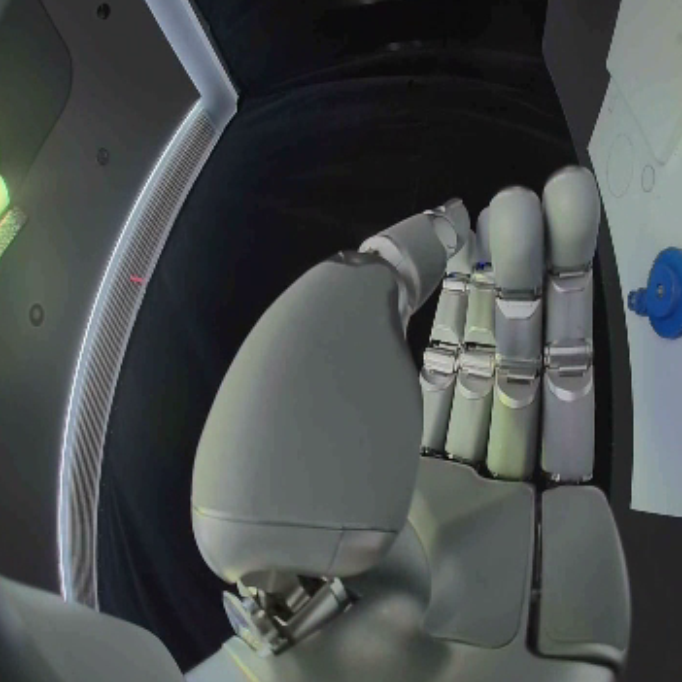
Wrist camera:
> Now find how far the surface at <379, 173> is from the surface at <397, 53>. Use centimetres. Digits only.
73.9
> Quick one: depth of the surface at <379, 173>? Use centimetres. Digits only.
70.2
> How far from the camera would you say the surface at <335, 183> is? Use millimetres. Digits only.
769
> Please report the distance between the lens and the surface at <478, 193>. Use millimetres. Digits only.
547
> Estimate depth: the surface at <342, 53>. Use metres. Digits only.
1.065
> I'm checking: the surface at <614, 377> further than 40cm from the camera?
Nope.
